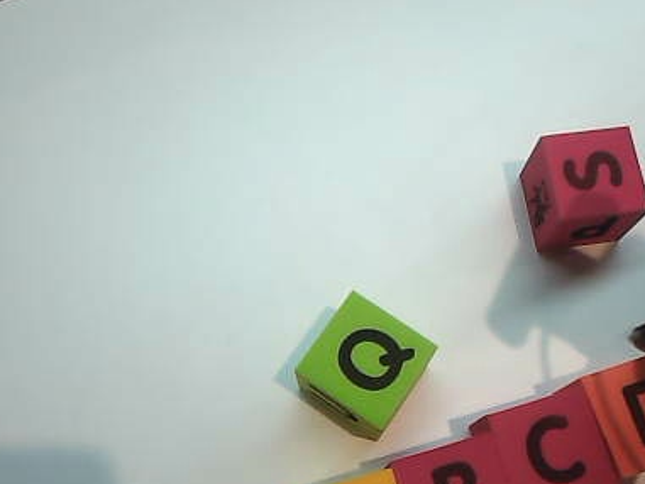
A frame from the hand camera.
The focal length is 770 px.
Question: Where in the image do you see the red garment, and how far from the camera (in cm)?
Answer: no red garment visible

Question: distance camera the lime green block
I need it in cm. Leave out the unit.
Answer: 37.0

Question: Give an estimate of the distance between the pink-red block at (583, 190) and point (55, 63). I need it in cm. Leave out the unit.
Answer: 32.0

